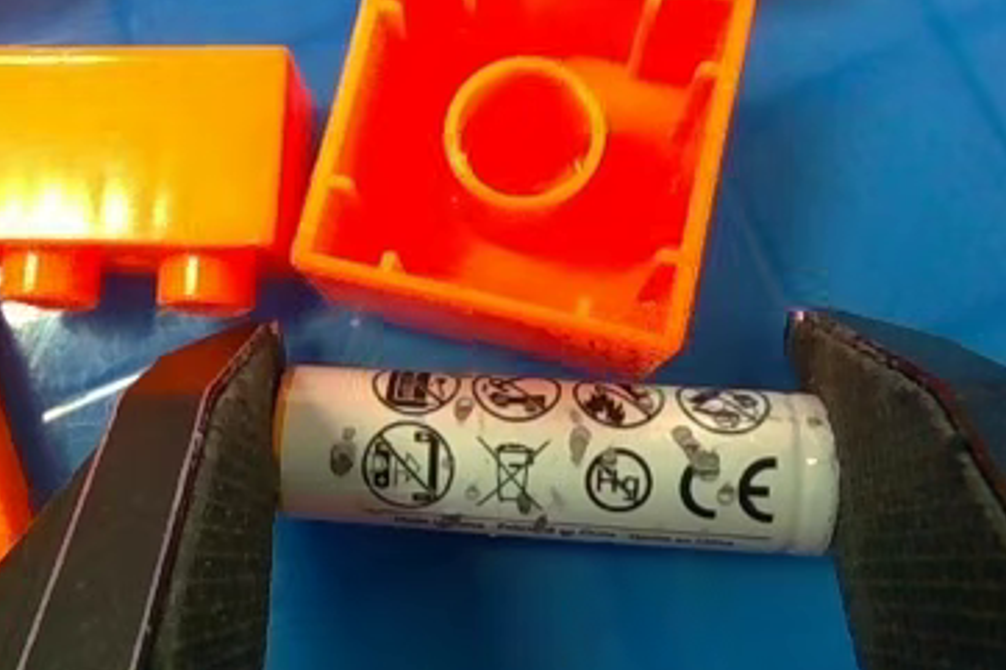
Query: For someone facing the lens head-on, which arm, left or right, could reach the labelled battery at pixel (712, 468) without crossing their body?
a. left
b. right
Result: a.
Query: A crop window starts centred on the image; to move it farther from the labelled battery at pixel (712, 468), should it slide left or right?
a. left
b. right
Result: a.
